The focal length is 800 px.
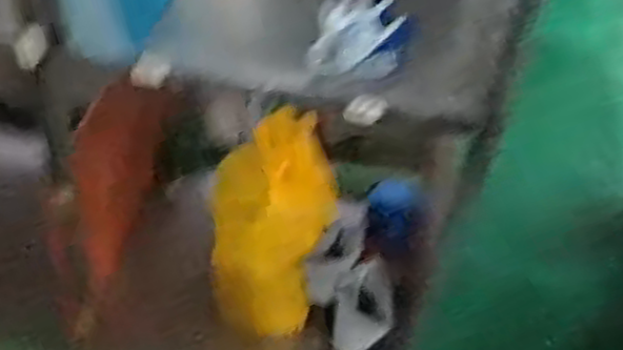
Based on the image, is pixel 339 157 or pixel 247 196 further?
pixel 339 157

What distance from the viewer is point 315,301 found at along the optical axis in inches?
65.89

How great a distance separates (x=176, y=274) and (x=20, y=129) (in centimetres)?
60.2

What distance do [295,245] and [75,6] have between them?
2.287ft

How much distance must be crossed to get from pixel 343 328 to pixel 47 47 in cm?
84.4

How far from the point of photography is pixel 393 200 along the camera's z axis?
2.061 meters

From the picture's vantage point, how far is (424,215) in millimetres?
2018

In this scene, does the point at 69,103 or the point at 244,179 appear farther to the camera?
the point at 244,179

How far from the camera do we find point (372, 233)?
7.215ft

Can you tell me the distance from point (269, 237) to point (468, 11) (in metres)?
0.603

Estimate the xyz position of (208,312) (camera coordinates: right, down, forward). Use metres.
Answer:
(-0.240, 0.323, 1.857)

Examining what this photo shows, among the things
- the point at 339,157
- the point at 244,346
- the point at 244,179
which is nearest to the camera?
the point at 244,179

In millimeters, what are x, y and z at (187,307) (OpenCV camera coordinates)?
(-290, 311, 1858)

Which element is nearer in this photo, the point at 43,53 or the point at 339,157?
the point at 43,53

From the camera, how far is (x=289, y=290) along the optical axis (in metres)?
1.698

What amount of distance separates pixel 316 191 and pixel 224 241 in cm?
22.6

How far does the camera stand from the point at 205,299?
6.017 feet

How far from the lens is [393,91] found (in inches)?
73.57

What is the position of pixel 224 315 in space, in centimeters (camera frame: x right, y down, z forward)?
(-20.0, 32.5, 182.6)

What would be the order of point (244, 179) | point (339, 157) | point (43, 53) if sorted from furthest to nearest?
point (339, 157) → point (244, 179) → point (43, 53)

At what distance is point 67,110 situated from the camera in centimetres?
123.3

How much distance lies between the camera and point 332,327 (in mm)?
1689

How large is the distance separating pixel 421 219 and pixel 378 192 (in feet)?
0.419
